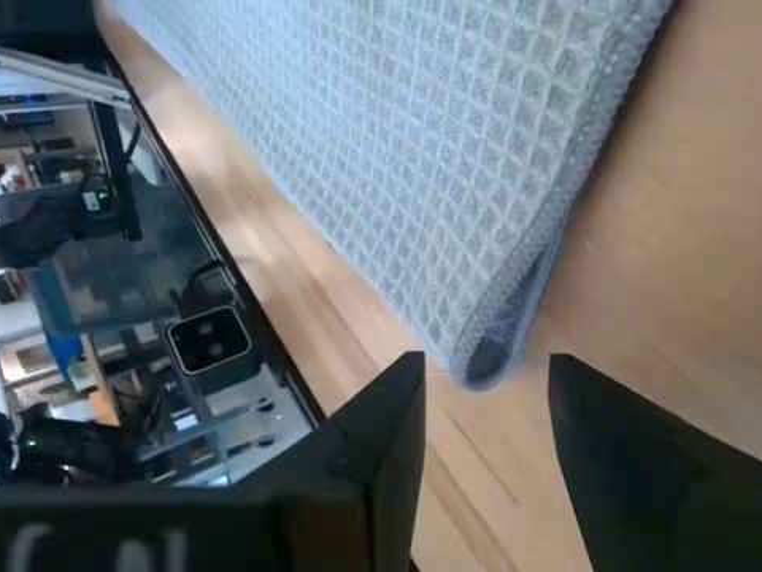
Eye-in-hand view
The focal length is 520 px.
> fingers to the grey weave @ column 419, row 110 how far
0.078 m
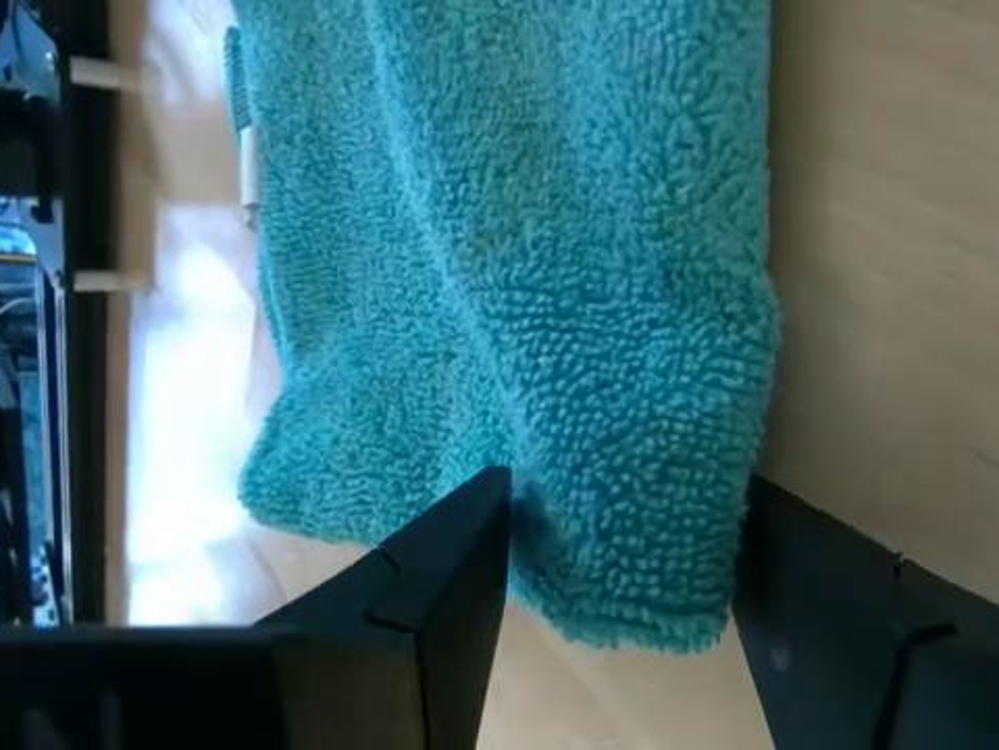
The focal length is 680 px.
> fingers to the teal towel @ column 519, row 298 how far
0.037 m
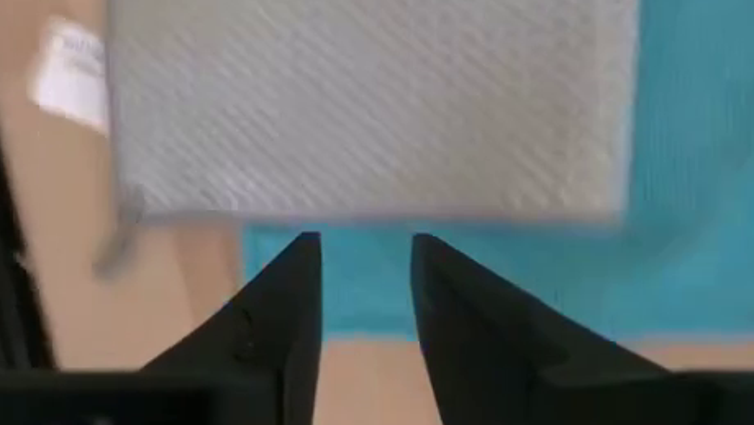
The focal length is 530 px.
> fingers to the small white tag @ column 68, row 91 how far
0.160 m
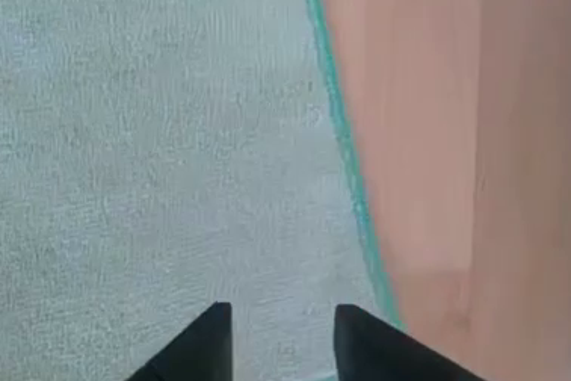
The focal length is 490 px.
> fingers to the teal towel @ column 89, row 148 how far
0.111 m
